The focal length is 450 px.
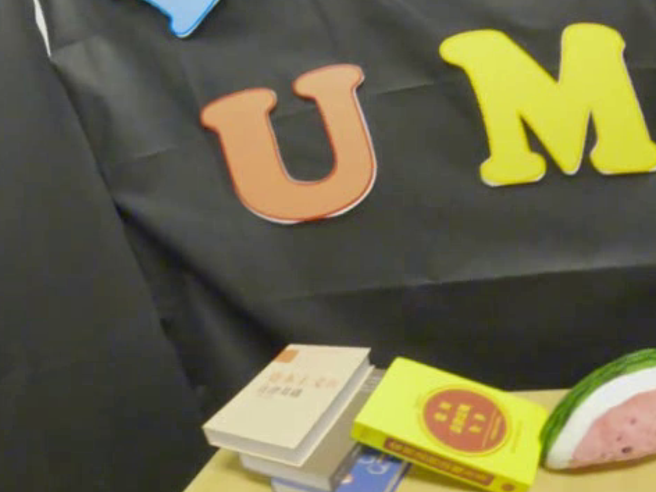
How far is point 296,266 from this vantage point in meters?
0.892

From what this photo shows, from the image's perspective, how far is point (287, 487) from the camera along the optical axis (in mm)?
534

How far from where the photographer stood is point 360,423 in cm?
53.8

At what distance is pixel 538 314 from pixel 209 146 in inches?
29.45

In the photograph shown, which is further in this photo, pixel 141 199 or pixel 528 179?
pixel 141 199

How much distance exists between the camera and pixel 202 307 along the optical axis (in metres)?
0.959

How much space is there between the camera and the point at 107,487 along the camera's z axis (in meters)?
0.724

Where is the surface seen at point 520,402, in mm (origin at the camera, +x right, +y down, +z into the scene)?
(306, 242, 591)

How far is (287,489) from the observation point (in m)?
0.537

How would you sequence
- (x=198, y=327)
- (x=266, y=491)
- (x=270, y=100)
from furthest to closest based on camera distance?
(x=198, y=327)
(x=270, y=100)
(x=266, y=491)

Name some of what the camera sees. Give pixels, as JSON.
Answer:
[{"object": "watermelon toy", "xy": [635, 403]}]

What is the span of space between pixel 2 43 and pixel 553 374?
140.7cm

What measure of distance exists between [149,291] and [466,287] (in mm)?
677

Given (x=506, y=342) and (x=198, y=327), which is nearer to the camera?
(x=506, y=342)

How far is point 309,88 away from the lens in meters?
0.815

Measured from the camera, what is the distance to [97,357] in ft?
2.598

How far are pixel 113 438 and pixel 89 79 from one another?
93.6 cm

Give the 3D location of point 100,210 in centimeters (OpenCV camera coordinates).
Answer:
(-47.9, -10.1, 87.7)
